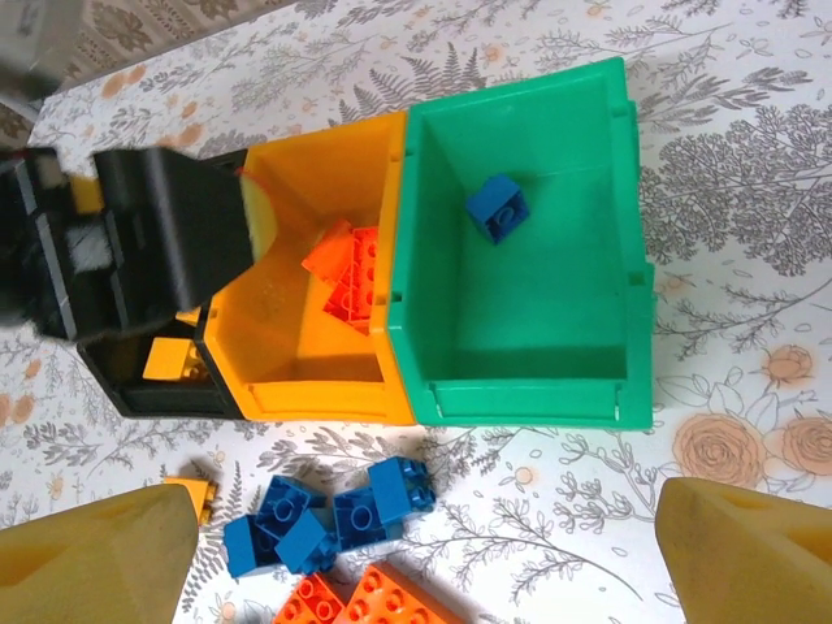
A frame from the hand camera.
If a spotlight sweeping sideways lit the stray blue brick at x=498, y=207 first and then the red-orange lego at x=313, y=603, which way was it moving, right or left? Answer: left
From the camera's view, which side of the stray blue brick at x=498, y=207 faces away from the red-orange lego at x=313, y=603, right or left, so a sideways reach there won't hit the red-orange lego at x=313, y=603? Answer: right
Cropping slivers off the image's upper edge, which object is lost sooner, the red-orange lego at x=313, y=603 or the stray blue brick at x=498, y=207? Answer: the stray blue brick
